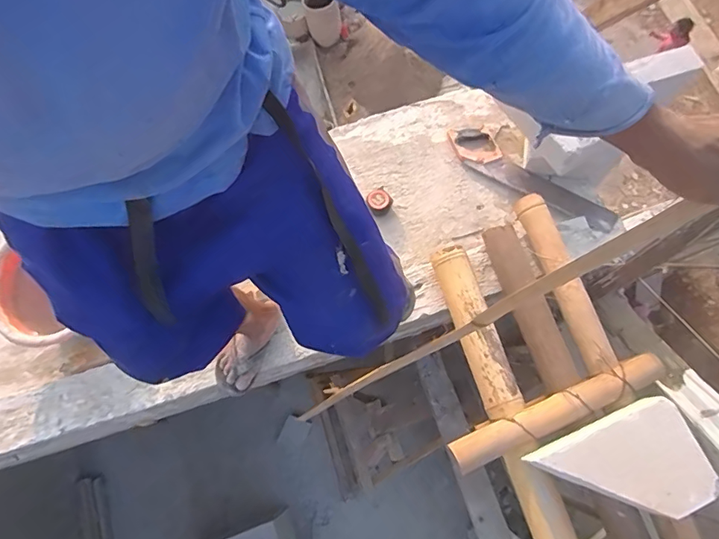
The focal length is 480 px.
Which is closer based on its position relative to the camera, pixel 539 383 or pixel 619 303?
pixel 619 303

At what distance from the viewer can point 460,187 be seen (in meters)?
1.34

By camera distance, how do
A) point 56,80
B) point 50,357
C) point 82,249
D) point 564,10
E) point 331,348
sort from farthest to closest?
point 50,357 → point 331,348 → point 82,249 → point 564,10 → point 56,80

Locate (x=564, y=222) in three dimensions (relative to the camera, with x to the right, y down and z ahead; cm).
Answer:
(54.0, -12.4, 124.0)

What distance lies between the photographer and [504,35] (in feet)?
1.09

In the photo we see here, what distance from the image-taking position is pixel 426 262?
1.25 m

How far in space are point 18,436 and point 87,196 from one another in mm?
1031

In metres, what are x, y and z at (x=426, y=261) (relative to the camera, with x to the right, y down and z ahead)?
(0.179, -0.021, 1.250)

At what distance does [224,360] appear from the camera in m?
1.12

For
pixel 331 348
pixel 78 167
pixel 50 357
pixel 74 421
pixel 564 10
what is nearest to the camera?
pixel 78 167

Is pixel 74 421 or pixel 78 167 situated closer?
pixel 78 167

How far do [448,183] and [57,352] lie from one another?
1.11 metres

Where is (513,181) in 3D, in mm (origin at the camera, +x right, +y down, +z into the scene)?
(423, -241, 1294)

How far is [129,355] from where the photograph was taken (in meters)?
0.68

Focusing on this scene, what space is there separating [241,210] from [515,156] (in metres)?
1.02

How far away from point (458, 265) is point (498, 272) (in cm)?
12.5

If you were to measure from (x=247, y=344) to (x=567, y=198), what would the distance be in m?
0.91

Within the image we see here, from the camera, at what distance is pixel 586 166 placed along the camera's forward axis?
1.28 meters

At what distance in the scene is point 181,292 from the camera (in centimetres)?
55.6

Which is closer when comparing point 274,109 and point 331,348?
point 274,109

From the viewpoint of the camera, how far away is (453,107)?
1423mm

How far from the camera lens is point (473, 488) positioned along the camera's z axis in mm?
1576

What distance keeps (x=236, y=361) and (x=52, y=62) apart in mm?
961
